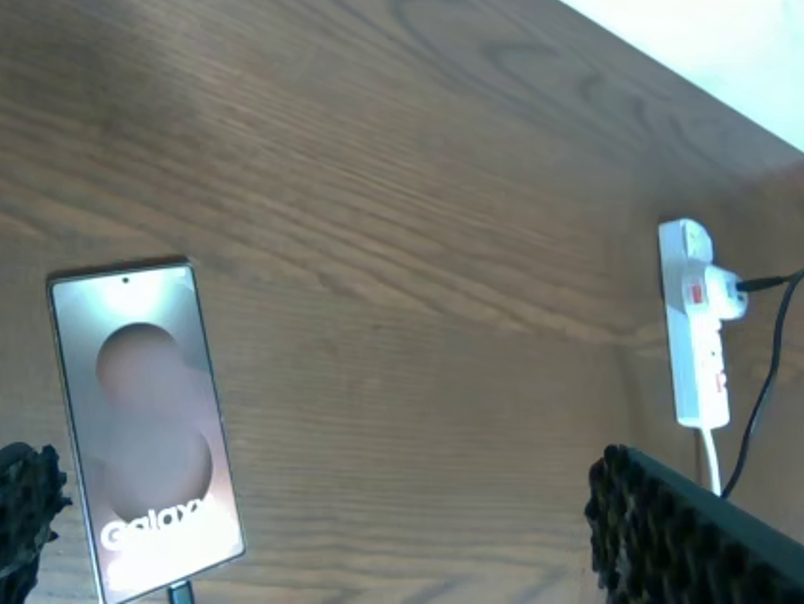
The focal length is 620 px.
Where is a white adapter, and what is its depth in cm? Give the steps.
Position in the image: (705, 300)
Endpoints: (697, 223), (718, 426)
Size in the image = √((718 − 697)² + (426 − 223)²) = 204 px
Physical size ≈ 20.2 cm
Distance = focal length × physical size / size in the image = 620 × 20.2 / 204 = 61.4 cm
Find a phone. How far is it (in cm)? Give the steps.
Position in the image: (162, 524)
Endpoints: (72, 441), (220, 414)
Size in the image = √((220 − 72)² + (441 − 414)²) = 150 px
Physical size ≈ 7.8 cm
Distance = focal length × physical size / size in the image = 620 × 7.8 / 150 = 32.2 cm
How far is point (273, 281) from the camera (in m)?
0.386
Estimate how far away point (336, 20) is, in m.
0.458
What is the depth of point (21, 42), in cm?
33.1
